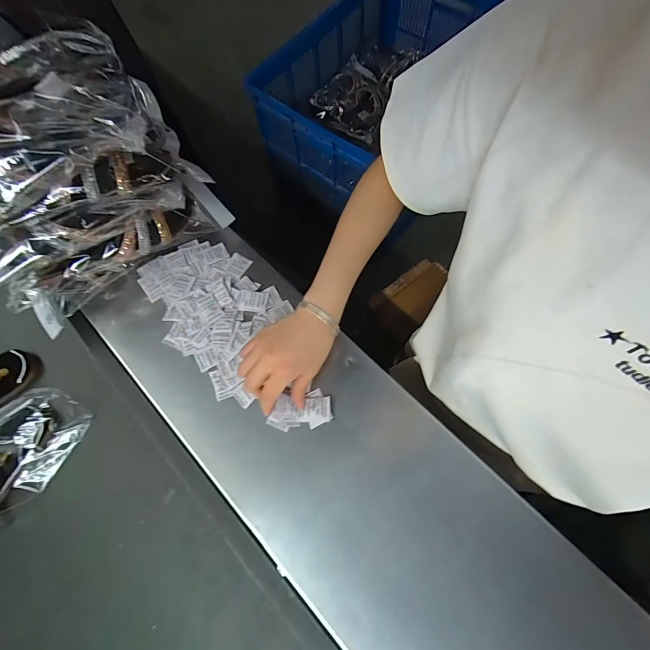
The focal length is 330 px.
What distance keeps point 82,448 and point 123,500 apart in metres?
0.088

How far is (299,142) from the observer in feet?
3.314

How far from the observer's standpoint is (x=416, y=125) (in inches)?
10.63

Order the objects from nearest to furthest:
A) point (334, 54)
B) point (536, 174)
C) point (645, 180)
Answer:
point (645, 180)
point (536, 174)
point (334, 54)

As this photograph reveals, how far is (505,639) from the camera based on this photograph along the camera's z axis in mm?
325

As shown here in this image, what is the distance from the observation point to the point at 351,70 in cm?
120.0

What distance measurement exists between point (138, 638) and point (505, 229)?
54.2 cm

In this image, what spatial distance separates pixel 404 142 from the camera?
28.4 centimetres

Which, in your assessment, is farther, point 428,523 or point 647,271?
point 428,523

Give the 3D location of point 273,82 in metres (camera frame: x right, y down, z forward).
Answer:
(-0.161, -0.756, 1.037)

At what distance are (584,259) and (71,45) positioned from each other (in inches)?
22.63

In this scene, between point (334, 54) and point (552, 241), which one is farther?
point (334, 54)

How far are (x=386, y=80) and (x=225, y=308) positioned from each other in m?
1.191

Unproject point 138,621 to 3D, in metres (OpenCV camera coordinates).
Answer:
(-0.207, 0.330, 0.369)

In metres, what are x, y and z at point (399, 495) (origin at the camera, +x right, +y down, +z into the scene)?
(0.086, 0.195, 0.381)

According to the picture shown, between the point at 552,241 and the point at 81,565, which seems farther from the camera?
the point at 81,565

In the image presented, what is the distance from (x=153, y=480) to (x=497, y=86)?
0.510 m

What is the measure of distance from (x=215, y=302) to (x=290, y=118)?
2.404 ft

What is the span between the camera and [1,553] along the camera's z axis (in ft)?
1.295

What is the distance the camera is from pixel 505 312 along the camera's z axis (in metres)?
0.255

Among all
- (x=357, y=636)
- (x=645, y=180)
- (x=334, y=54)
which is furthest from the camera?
(x=334, y=54)

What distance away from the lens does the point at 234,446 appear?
15.54 inches

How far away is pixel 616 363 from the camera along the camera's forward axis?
0.216m
